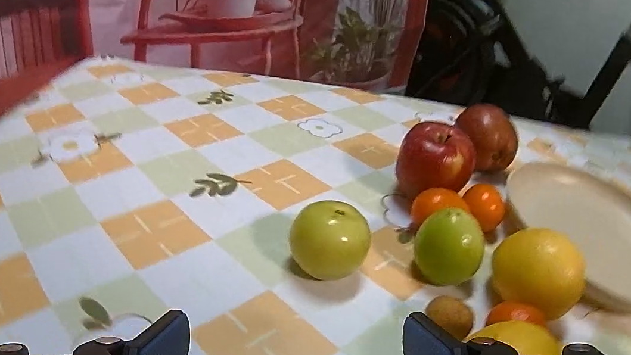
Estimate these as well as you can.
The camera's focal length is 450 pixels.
Of the pair the table at [161, 229] and the green apple at [329, 239], the one farther out is the table.
The physical width of the green apple at [329, 239] comes out to 0.047 m.
From where the picture was taken, the exercise bike at [611, 77] is about 0.974 m away.
